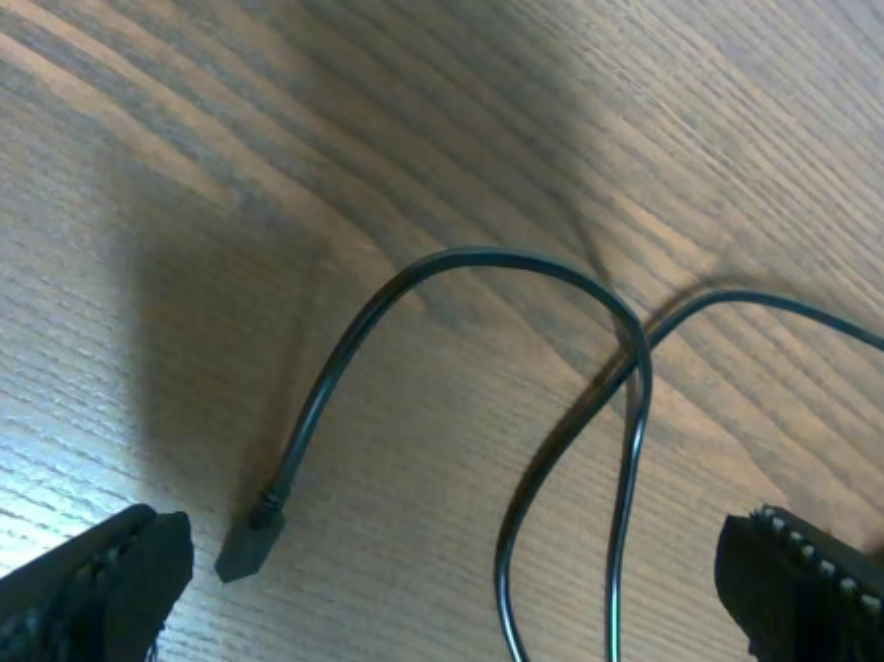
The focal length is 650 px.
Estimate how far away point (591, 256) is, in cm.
21.4
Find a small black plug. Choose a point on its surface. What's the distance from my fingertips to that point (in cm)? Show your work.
Where the fingertips would meet: at (451, 546), depth ≈ 9.5 cm
Small black plug: at (252, 534), depth ≈ 17.1 cm
Forward = object depth - fingertip depth = 17.1 - 9.5 = 7.6 cm
Right of the fingertips ≈ -5.4 cm
Down from the fingertips ≈ 2.4 cm
Straight-line distance = √(forward² + right² + down²) = √(7.6² + (-5.4)² + 2.4²) = 9.6 cm
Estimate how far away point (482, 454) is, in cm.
19.7
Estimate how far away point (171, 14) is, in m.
0.169
